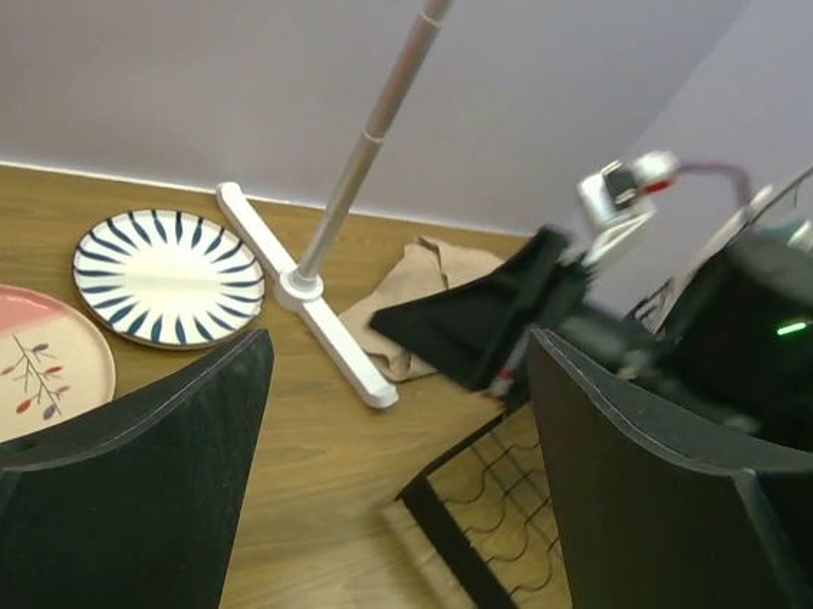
**On which side should I place a label so it stays clear of the striped plate at (167,277), right or left?**
right

**Is the striped plate at (167,277) less or more of a hazard to an arm working on the right side of the view than to one on the left?**
less

